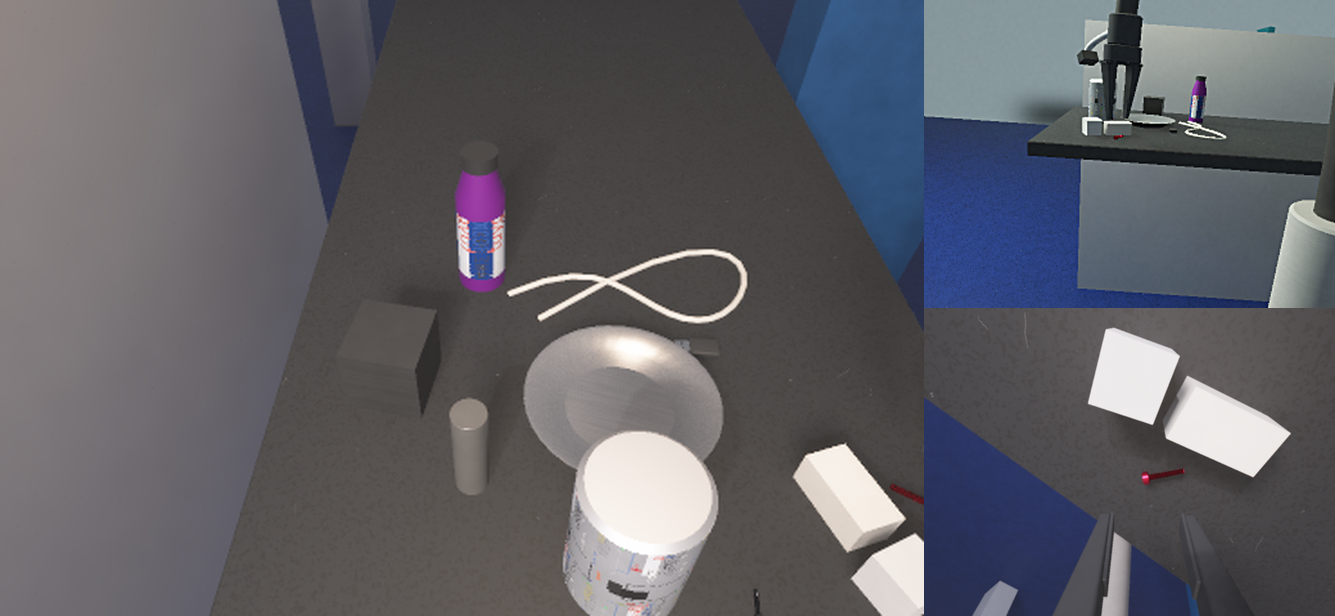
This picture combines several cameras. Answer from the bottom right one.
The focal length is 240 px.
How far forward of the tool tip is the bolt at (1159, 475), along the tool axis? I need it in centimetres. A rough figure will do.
4

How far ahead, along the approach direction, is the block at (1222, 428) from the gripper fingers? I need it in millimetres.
18

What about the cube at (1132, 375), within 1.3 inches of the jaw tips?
No

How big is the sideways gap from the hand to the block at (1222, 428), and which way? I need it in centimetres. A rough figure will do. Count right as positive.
+4

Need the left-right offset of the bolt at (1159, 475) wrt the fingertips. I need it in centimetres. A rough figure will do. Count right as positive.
+1

